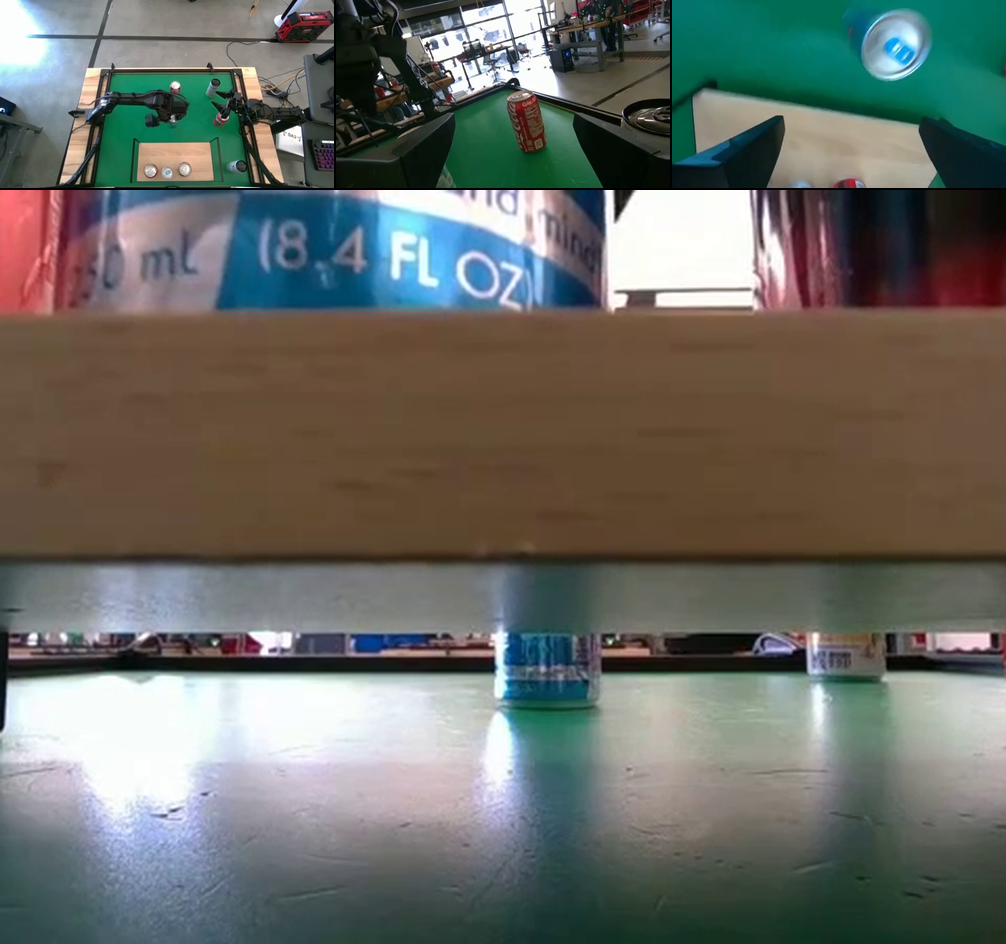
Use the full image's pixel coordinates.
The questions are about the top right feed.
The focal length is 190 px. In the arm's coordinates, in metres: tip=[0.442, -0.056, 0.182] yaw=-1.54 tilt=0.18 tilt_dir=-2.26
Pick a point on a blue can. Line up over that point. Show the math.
Blue can: at (895, 44)
Where the gripper would land: (826, 48)
Offset right in the picture ≈ 0.043 m
Offset up in the picture ≈ 0.035 m
Picture right, in the arm's axes = (cos(yaw), sin(yaw)) = (cos(-1.54), sin(-1.54)) = (0.031, -1.000)
Picture up, in the arm's axes = (-sin(yaw), cos(yaw)) = (1.000, 0.031)
Move = offset right × picture right + offset up × picture up = 0.043 × (0.031, -1.000) + 0.035 × (1.000, 0.031) = (0.036, -0.042) m
Goal = tip + move = (0.442, -0.056) + (0.036, -0.042) = (0.478, -0.098) m
Distance to move = √(0.036² + (-0.042)²) = 0.055 m
Already lined up (within 0.02 m)? 0.055 ≥ 0.02, so no
